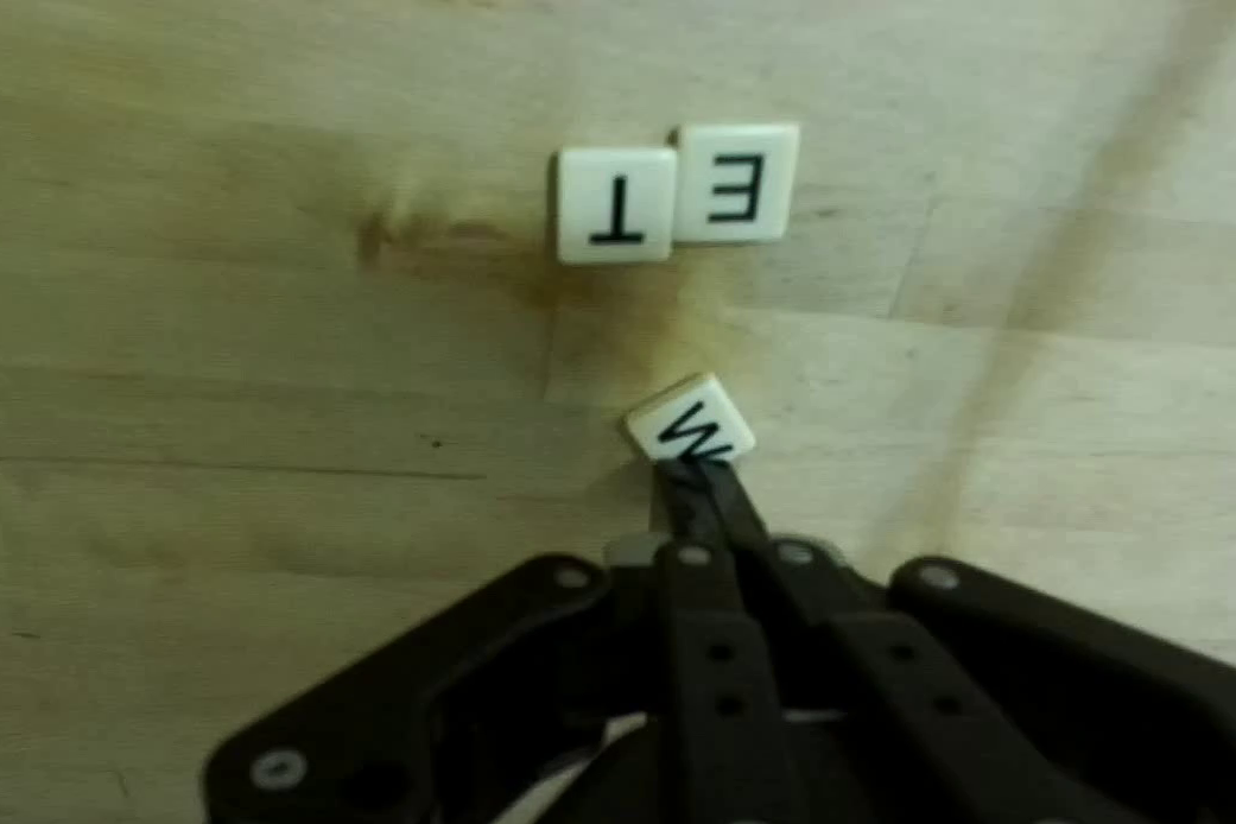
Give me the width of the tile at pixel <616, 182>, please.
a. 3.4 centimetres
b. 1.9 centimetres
b.
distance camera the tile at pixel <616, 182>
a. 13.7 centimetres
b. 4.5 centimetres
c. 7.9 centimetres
a.
